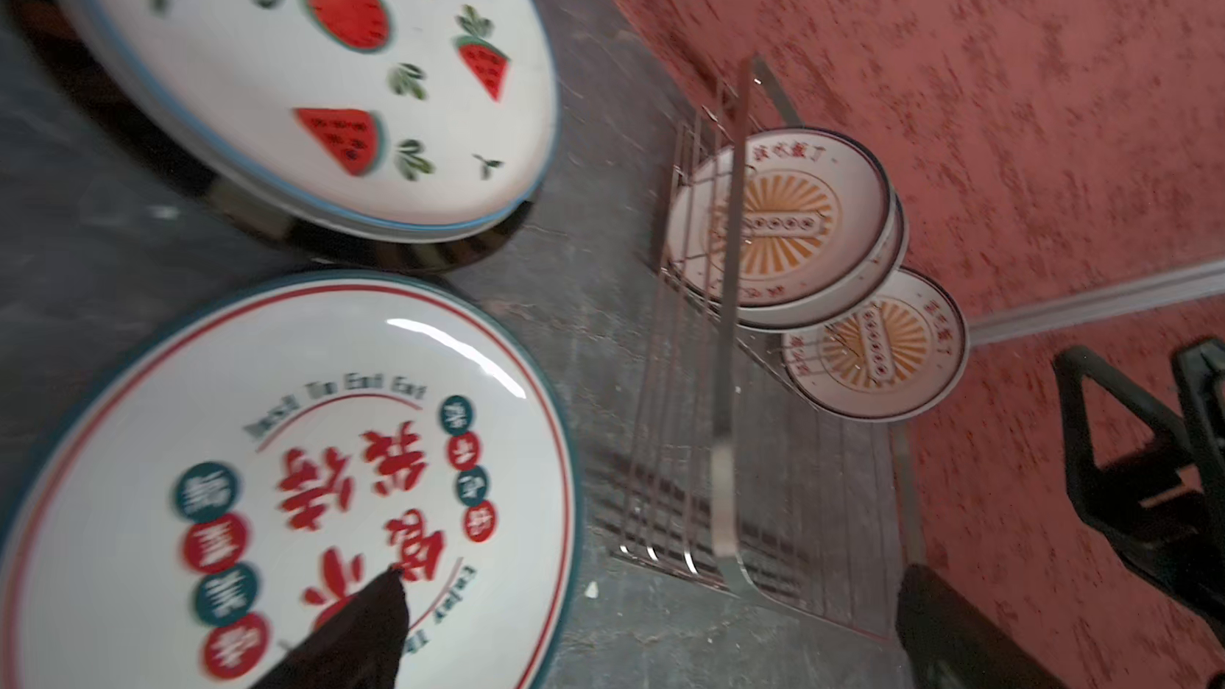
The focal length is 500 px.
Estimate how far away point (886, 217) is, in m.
0.353
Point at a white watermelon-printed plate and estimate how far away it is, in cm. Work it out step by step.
Pixel: (311, 19)
Edges: (99, 58), (551, 58)
Size in the image = 551 − 99 = 452 px
Physical size ≈ 20.3 cm
Depth = focal length × physical size / size in the image = 500 × 20.3 / 452 = 22.5 cm
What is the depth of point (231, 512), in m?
0.172
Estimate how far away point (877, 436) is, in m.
0.765
